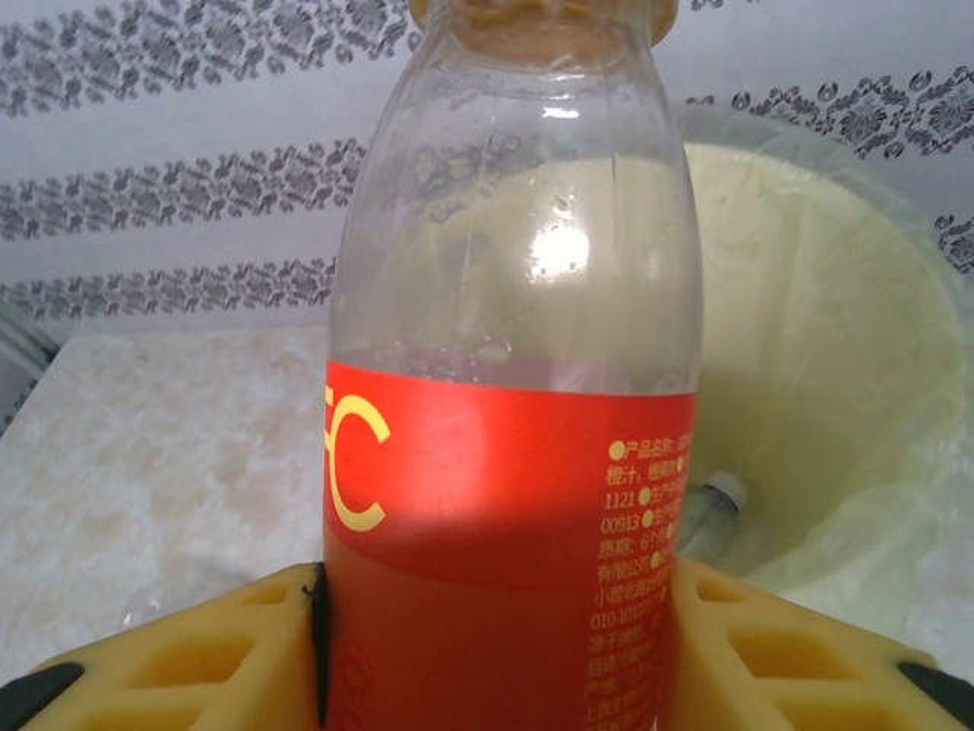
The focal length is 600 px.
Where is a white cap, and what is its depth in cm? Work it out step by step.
Position in the image: (722, 480)
Edge pixels: (713, 474), (746, 501)
Size in pixels = √((746 - 713)² + (501 - 474)²) = 43 px
Real size ≈ 3.2 cm
Distance = focal length · real size / size in pixels = 600 · 3.2 / 43 = 44.7 cm
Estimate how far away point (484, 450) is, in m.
0.07
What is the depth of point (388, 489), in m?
0.07
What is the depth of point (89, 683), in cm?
6.0
